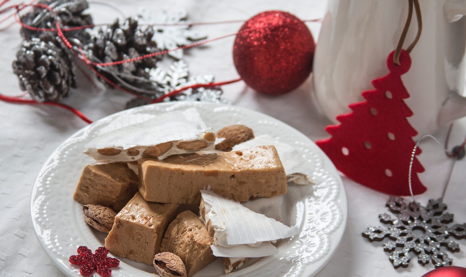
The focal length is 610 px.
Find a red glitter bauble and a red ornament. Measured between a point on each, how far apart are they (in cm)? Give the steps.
Red glitter bauble: pixel (274, 52), depth ≈ 47.4 cm
Red ornament: pixel (378, 136), depth ≈ 43.3 cm
Gap in the image plane ≈ 9.7 cm
Depth gap = 47.4 - 43.3 = 4.1 cm
Straight-line distance = √(gap in the image plane² + depth gap²) = √(9.7² + 4.1²) = 10.5 cm
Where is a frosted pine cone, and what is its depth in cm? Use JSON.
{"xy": [122, 50], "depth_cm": 49.8}
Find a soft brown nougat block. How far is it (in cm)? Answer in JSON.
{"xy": [213, 174], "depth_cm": 38.5}
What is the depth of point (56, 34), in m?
0.51
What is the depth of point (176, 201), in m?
0.39
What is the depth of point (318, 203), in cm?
40.4
